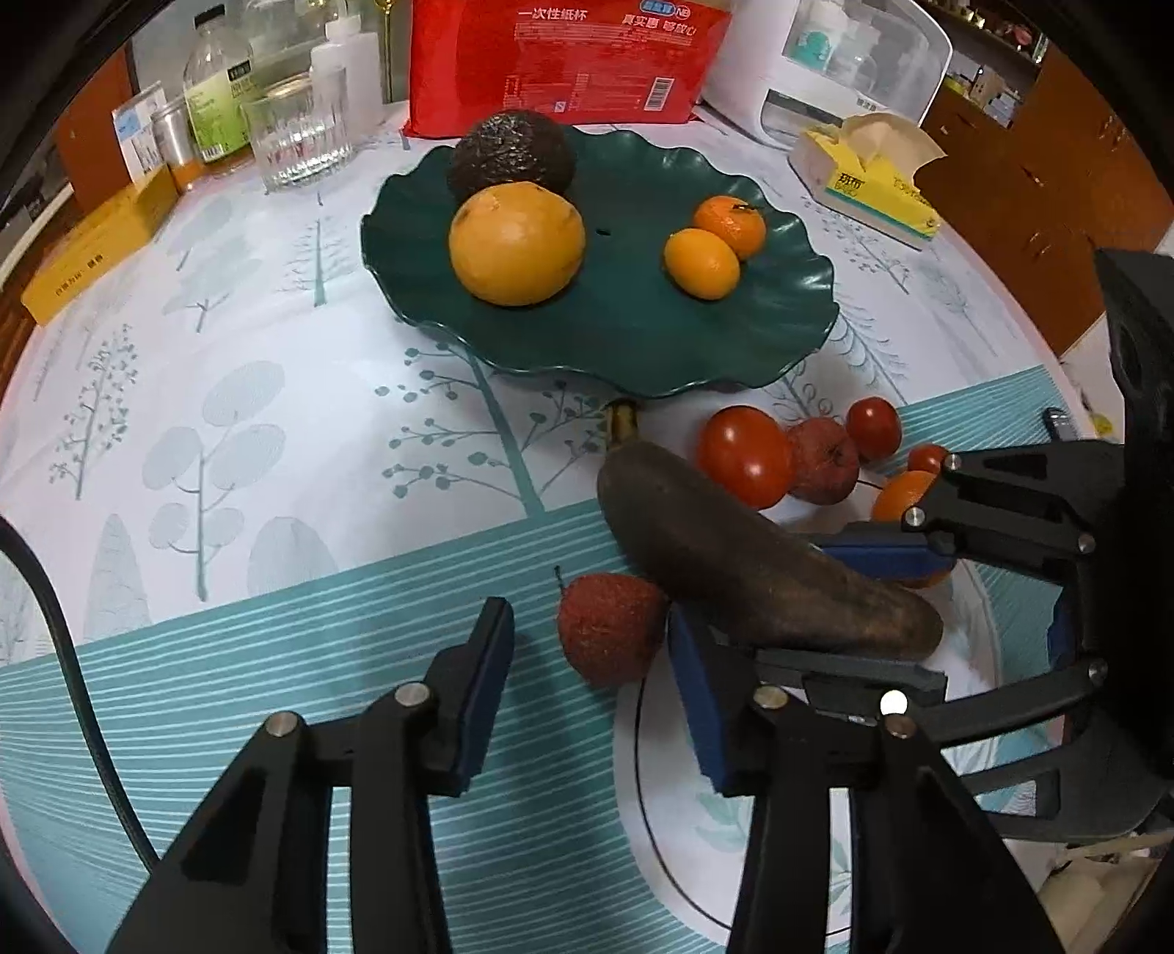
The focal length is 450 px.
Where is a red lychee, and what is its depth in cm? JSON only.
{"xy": [611, 628], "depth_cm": 10.7}
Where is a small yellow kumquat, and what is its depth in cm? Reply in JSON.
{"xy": [701, 263], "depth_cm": 17.4}
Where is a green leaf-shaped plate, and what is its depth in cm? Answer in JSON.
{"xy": [624, 346], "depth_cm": 16.9}
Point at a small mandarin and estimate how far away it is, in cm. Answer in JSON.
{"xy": [731, 226], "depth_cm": 18.9}
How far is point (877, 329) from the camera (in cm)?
22.2
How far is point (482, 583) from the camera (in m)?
0.134
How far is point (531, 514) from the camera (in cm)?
14.5
